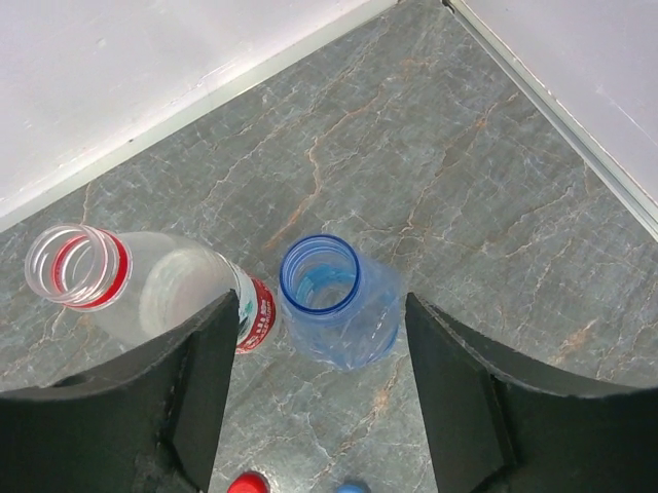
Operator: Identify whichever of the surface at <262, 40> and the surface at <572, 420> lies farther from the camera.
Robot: The surface at <262, 40>.
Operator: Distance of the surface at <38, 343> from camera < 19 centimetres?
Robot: No.
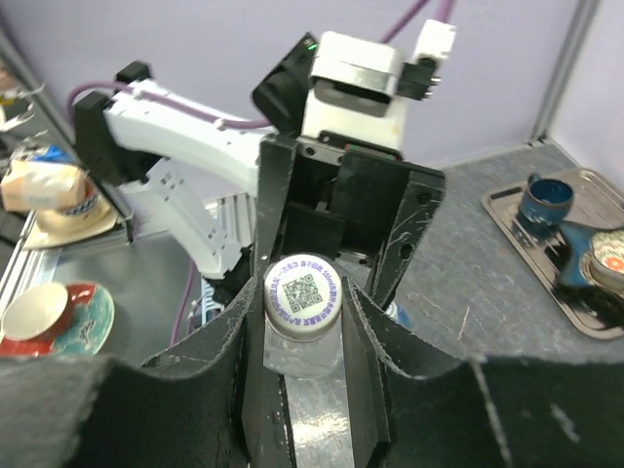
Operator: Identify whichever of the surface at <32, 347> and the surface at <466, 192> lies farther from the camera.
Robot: The surface at <466, 192>.
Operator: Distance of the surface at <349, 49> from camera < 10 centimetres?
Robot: No.
